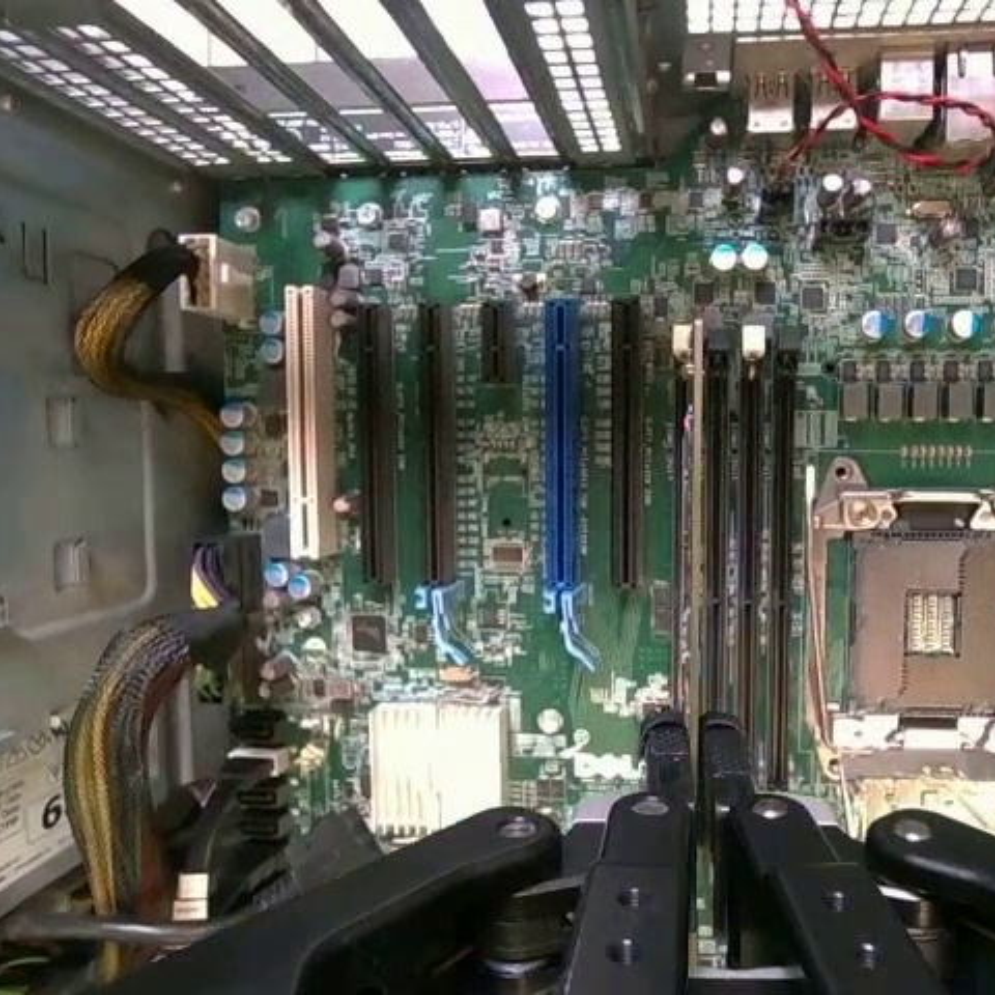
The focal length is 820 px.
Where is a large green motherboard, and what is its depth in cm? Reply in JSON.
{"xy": [892, 378], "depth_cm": 25.1}
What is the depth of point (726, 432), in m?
0.254
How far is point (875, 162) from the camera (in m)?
0.248
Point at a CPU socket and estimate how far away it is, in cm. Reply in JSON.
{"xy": [942, 647], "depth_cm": 25.5}
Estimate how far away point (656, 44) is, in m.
0.212
